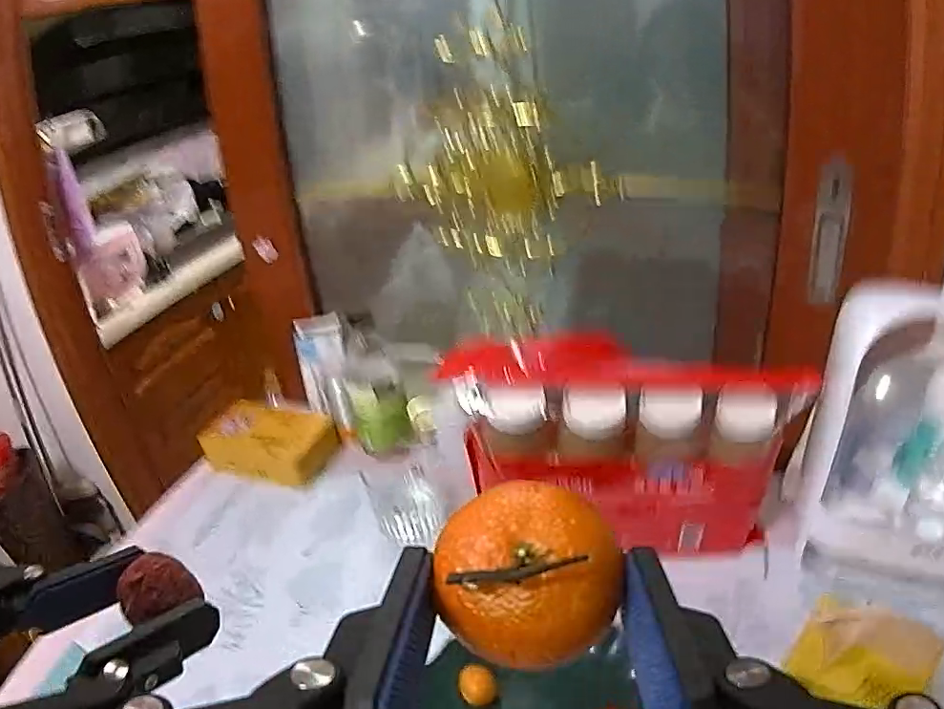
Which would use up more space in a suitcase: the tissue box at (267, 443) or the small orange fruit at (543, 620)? the tissue box
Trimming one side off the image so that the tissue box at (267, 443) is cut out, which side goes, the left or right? left
